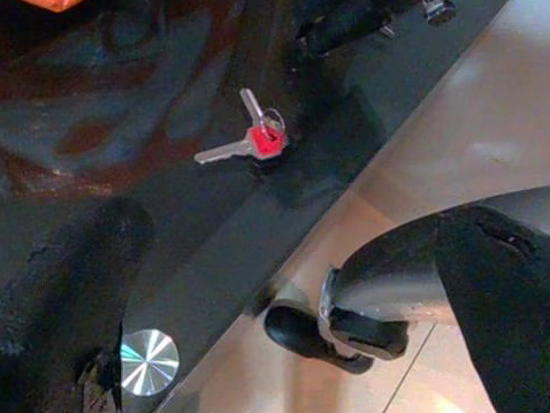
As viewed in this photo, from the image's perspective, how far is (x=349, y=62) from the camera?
0.289 meters

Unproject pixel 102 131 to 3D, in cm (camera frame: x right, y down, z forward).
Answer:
(-9.3, -4.0, 24.6)

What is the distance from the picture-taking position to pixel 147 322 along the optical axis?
0.213m

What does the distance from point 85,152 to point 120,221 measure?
0.564 ft

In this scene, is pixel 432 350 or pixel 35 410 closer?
pixel 35 410

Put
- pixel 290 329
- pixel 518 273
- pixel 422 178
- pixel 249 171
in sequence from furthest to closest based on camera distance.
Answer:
pixel 422 178, pixel 290 329, pixel 249 171, pixel 518 273

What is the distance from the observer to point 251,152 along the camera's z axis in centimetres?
25.3

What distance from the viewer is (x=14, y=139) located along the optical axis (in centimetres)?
23.6

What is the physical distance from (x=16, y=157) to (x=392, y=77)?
220mm

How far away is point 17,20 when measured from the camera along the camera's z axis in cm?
26.4

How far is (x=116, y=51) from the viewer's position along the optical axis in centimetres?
26.8

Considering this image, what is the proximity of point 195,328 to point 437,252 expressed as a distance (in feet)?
0.457

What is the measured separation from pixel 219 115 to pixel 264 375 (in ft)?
1.946

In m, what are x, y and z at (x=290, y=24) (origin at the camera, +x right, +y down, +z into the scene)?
(0.010, -0.116, 0.294)

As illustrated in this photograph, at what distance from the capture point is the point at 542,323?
0.246ft

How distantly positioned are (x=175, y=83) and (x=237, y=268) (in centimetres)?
11.4

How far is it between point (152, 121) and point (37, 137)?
61 millimetres

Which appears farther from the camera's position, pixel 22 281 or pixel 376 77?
pixel 376 77

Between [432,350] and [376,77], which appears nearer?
[376,77]

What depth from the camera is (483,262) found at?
9.0cm

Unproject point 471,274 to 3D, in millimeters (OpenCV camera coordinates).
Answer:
(37, 13, 92)

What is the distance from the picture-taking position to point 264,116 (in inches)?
10.29

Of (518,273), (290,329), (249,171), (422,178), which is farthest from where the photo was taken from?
(422,178)
